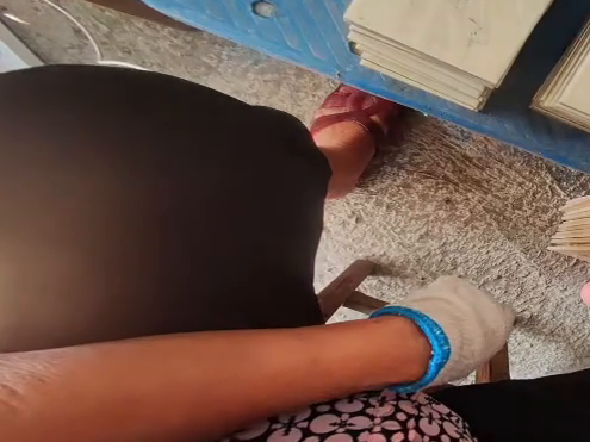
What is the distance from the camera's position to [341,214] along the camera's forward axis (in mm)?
671

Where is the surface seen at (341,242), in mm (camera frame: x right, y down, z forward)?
(56, 44, 686)

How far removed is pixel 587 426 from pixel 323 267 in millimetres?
475

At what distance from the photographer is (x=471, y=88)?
11.78 inches

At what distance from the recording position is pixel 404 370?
24.8 centimetres

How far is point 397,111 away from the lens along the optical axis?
56.5 centimetres

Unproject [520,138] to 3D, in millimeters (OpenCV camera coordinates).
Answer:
(197, -110, 371)

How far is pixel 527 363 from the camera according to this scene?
0.666m

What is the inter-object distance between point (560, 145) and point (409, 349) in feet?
0.964

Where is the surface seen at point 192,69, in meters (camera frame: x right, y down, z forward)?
(-0.118, -0.255, 0.662)

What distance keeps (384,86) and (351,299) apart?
1.160 ft

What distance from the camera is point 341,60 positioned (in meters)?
0.409

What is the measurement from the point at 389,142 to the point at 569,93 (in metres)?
0.359

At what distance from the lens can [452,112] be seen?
389 mm

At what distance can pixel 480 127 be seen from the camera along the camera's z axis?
386 mm

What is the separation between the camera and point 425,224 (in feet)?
2.079
